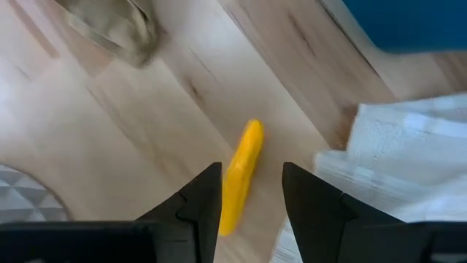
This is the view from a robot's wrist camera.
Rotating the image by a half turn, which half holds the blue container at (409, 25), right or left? Left
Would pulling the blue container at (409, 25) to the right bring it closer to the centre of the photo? No
